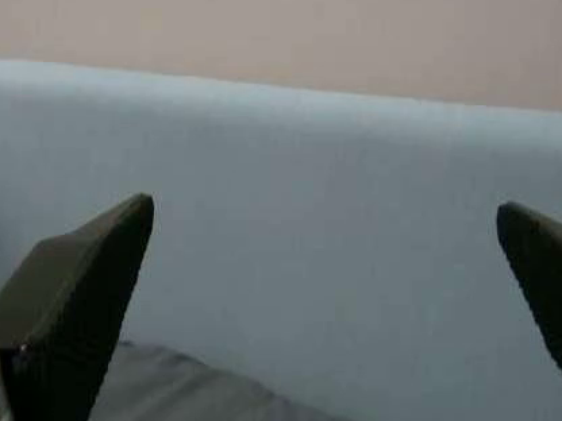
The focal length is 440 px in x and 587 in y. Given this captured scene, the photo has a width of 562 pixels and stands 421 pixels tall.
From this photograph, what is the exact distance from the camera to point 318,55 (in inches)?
30.04

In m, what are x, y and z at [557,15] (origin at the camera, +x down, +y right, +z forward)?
(-0.216, 0.407, 0.637)

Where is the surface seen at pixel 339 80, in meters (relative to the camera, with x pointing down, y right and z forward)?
(-0.169, 0.101, 0.759)

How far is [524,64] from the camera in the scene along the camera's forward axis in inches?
26.11

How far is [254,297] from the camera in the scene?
741mm

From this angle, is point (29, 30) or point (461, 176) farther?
point (29, 30)

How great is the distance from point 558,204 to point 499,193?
0.07 m

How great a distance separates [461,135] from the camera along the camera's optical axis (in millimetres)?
589

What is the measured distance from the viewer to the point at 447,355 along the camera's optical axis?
0.64 m

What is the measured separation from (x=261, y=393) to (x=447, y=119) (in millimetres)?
417

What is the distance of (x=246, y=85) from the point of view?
0.71 meters

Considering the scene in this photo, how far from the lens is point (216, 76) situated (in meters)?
0.83

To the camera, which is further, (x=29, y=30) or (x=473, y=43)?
(x=29, y=30)

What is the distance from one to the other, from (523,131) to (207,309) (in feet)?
1.77

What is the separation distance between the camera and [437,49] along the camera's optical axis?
70.0 centimetres

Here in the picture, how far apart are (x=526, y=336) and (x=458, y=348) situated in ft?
0.29

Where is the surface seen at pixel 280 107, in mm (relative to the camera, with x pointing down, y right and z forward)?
(-119, -1, 677)

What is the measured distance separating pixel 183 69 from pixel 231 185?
245 millimetres

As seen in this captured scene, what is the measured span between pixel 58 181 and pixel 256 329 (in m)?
0.44

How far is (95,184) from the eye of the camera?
0.81 meters
